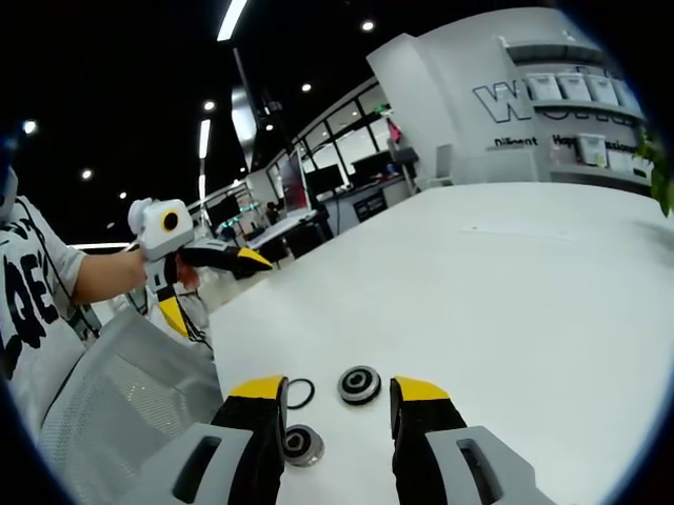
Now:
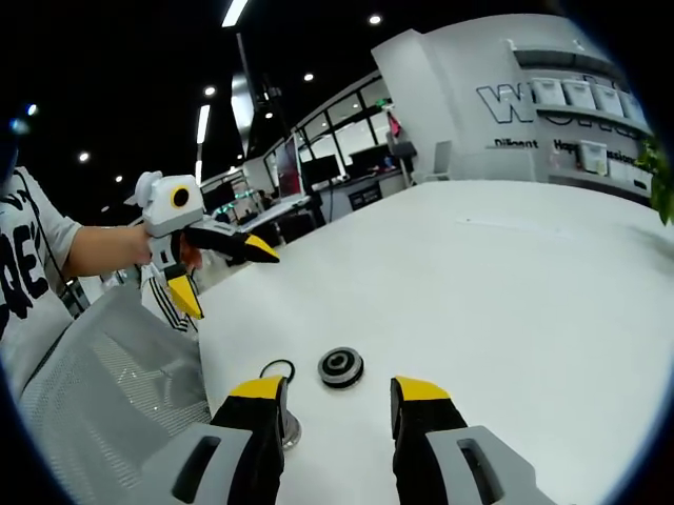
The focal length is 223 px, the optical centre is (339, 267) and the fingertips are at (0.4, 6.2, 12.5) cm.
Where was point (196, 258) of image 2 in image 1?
[193, 276]
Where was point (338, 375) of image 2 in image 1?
[357, 393]
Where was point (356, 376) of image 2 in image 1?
[374, 394]
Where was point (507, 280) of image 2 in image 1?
[513, 289]
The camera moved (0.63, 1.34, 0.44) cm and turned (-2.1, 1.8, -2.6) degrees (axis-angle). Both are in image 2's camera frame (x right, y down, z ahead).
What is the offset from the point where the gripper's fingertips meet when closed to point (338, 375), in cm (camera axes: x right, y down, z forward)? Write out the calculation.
In image 1: (357, 393)
Lens distortion: too large to triangulate
Depth ≈ 18.0 cm
Right of the camera ≈ -0.1 cm
Down from the camera ≈ 9.5 cm
From the fingertips = (right, down, depth) - fingertips = (-0.1, 9.5, 18.0) - (0.4, 6.2, 12.5) = (-0.5, 3.3, 5.5) cm
Would closing now pinch that exact spot? no
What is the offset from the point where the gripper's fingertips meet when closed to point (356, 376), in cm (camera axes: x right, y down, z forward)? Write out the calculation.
In image 1: (374, 394)
Lens distortion: too large to triangulate
Depth ≈ 18.0 cm
Right of the camera ≈ 1.5 cm
Down from the camera ≈ 9.7 cm
From the fingertips = (right, down, depth) - fingertips = (1.5, 9.7, 18.0) - (0.4, 6.2, 12.5) = (1.1, 3.5, 5.5) cm
Would closing now pinch that exact spot? no
